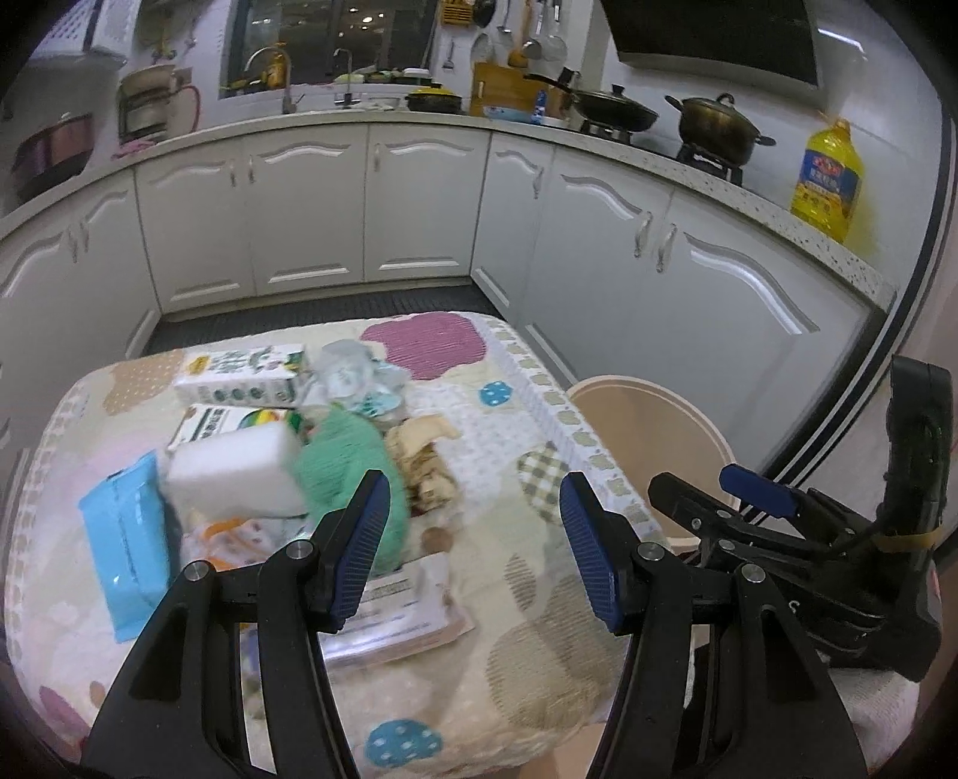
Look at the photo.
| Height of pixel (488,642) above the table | 0.00 metres |
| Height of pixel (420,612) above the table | 0.02 metres |
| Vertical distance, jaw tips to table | 0.11 metres |
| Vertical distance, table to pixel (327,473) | 0.07 metres |
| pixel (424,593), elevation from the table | 0.02 metres |
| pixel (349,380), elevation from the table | 0.04 metres |
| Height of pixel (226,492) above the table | 0.05 metres |
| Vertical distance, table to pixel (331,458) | 0.08 metres |
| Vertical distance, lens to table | 0.22 metres |
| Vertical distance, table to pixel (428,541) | 0.00 metres |
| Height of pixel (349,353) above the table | 0.06 metres |
